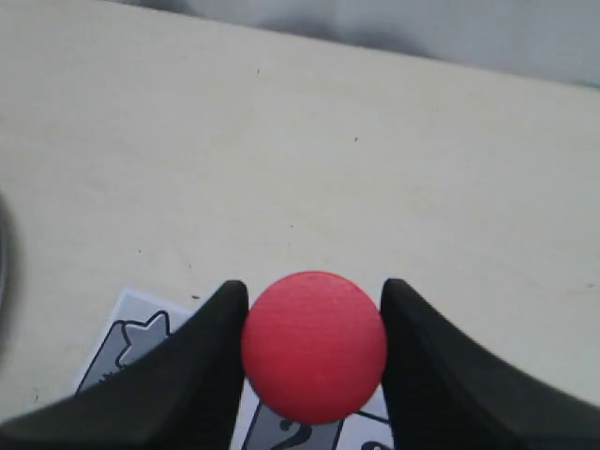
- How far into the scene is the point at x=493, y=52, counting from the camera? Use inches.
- 14.4in
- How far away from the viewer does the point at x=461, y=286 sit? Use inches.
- 11.6in
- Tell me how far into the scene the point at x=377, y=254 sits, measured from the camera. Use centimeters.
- 30.4cm
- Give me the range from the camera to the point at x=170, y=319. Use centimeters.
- 28.4cm
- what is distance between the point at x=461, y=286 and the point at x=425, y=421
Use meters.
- 0.229m
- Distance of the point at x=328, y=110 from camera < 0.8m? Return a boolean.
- true
